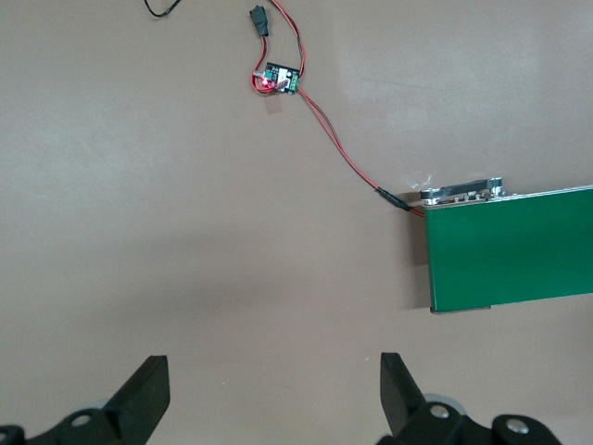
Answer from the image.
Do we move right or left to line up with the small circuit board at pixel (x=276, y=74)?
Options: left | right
left
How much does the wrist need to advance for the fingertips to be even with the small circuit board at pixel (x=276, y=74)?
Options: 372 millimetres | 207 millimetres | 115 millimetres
372 millimetres
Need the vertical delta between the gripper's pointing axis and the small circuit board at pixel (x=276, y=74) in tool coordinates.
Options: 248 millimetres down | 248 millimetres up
248 millimetres up
